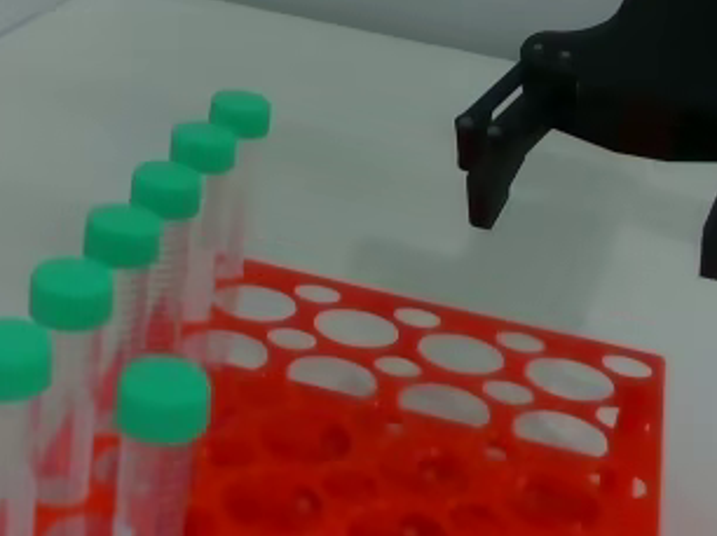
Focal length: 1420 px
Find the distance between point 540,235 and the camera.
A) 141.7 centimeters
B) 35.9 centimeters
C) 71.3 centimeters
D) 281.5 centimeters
C
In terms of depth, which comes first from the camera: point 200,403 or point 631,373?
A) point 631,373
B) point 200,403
B
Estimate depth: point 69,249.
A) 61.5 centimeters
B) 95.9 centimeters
A
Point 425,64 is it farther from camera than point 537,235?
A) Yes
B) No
A
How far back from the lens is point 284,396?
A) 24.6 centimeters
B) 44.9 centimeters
B
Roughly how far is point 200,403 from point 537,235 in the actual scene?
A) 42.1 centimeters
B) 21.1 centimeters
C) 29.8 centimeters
A
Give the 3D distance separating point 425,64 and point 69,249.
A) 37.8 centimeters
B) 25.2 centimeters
A
